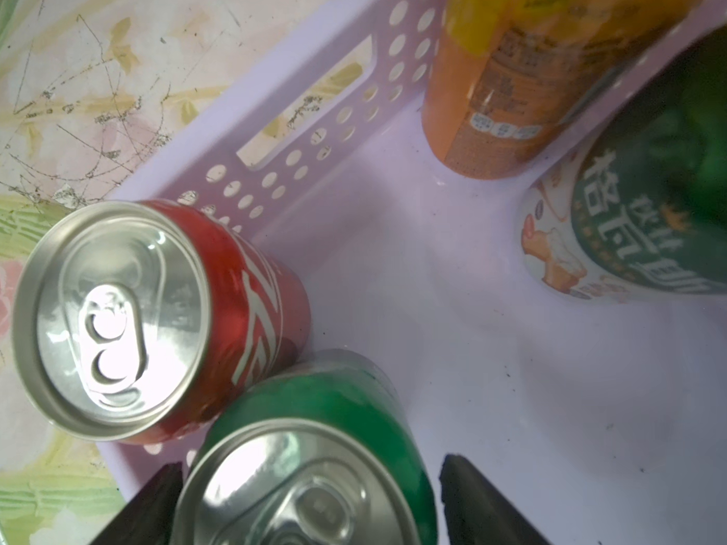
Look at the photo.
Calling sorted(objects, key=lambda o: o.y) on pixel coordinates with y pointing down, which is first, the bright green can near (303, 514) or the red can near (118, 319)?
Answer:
The red can.
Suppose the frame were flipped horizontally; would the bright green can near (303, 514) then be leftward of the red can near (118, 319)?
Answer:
Yes.
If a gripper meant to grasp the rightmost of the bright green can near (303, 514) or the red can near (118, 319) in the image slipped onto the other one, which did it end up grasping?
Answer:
The red can.
